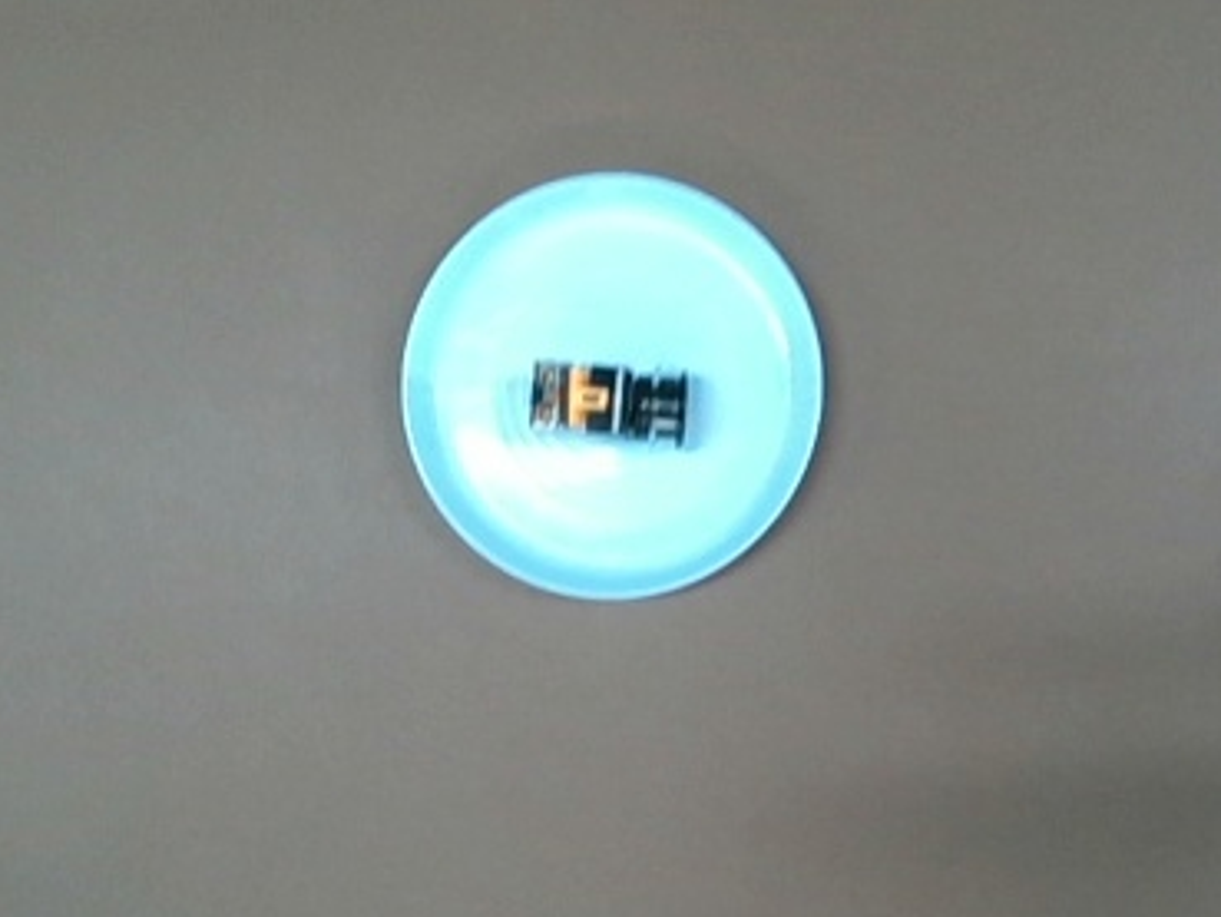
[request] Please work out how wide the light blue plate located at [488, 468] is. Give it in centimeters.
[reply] 18.8
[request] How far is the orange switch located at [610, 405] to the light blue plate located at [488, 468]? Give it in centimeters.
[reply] 7.1
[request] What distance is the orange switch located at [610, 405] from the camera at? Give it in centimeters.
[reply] 54.5
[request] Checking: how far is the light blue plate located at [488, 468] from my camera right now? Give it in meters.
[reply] 0.578
